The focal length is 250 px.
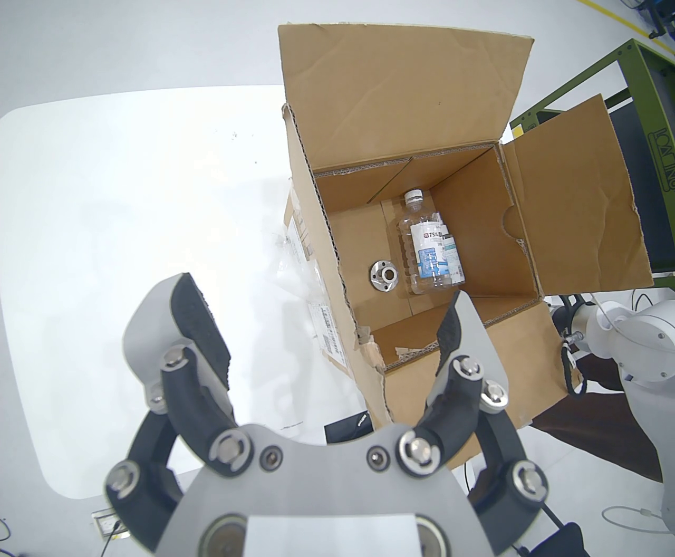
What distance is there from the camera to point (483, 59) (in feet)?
0.848

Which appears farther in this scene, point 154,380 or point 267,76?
point 267,76

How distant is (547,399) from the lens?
0.294m

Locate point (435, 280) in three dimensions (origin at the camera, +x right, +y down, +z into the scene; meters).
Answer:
(0.183, 0.000, 0.426)

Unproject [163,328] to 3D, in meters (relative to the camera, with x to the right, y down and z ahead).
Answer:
(-0.056, 0.016, 0.084)

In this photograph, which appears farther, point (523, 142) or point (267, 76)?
point (267, 76)

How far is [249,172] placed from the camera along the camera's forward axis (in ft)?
1.360

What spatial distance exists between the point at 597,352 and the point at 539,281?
122 millimetres

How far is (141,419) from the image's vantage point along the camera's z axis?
0.348 m

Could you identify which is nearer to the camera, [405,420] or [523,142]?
[405,420]

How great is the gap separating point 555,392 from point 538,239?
202 millimetres

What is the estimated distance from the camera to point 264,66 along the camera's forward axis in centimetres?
108.1

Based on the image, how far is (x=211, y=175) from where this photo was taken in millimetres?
399

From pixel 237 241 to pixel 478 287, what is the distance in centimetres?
42.8

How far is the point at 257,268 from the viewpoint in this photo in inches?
16.03

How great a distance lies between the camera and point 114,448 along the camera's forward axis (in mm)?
336

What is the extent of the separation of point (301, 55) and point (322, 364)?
1.305 ft
